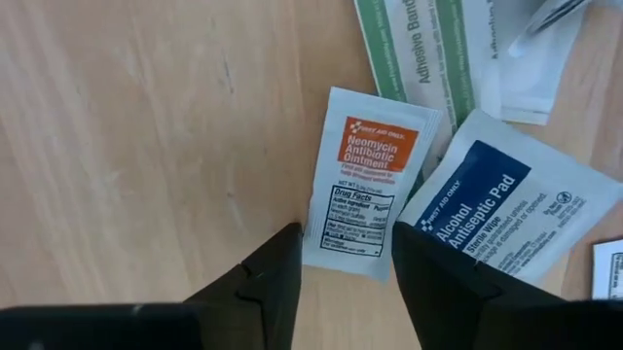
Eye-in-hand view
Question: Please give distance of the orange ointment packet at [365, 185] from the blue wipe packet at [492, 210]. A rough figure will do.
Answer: 44 millimeters

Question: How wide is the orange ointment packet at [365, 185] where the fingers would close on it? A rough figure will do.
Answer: 31 millimeters

